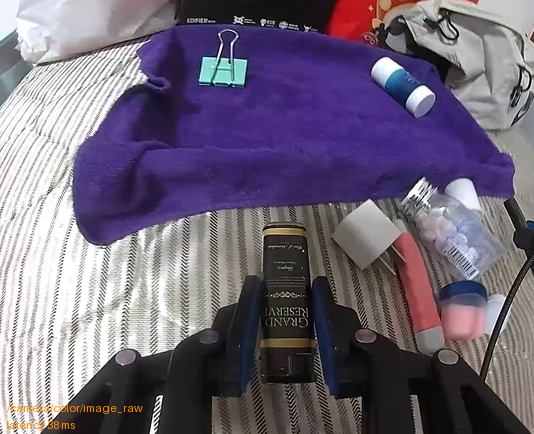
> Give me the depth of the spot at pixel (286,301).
113 millimetres.
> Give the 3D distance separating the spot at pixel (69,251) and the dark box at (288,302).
130 millimetres.
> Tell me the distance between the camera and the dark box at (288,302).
113 millimetres.
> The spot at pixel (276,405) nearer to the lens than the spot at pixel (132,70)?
Yes.
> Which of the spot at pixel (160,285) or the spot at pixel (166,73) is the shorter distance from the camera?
The spot at pixel (160,285).
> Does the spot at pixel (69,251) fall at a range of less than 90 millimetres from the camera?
No.
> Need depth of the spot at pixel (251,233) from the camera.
158 millimetres.
